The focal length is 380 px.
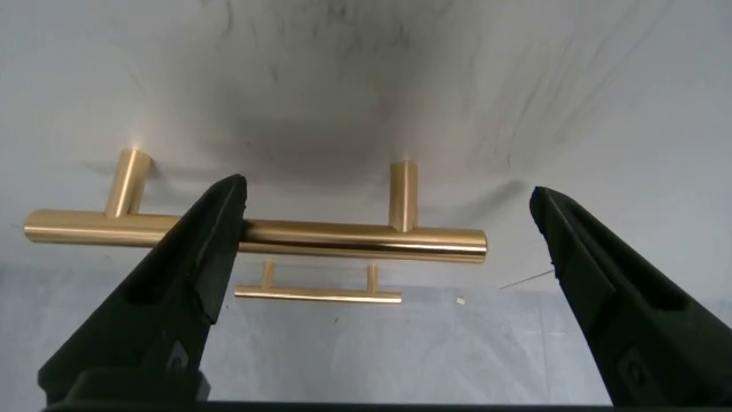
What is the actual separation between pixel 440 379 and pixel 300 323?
20.9cm

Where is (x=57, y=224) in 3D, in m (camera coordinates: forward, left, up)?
(0.124, 0.102, -0.007)

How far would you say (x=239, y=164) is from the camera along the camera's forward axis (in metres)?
0.143

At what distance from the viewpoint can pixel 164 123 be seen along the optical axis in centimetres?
12.3

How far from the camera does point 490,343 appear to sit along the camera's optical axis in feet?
1.711

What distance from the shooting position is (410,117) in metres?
0.119

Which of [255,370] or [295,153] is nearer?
[295,153]

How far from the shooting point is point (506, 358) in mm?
518

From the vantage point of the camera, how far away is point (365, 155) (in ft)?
0.451

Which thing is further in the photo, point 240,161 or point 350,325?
point 350,325

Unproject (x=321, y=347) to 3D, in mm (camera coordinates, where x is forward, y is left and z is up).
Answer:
(519, 58, -198)

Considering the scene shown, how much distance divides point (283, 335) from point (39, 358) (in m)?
0.332

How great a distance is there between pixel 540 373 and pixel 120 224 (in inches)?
21.97

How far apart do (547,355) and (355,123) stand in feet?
1.745

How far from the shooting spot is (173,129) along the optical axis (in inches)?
4.99

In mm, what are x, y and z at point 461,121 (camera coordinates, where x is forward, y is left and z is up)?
(121, -31, 27)

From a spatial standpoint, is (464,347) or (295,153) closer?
(295,153)

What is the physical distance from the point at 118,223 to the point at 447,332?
1.570ft

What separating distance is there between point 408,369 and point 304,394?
14.4 centimetres

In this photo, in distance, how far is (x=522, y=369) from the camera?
1.694ft

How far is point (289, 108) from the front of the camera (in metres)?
0.116
